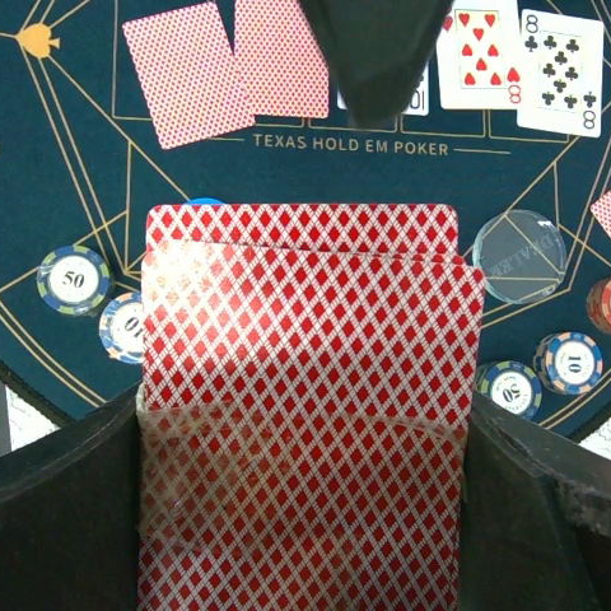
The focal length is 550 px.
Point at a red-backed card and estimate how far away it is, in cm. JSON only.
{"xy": [177, 38], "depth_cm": 35.6}
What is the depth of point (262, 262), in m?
0.10
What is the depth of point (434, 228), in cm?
11.0
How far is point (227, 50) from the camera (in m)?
0.36
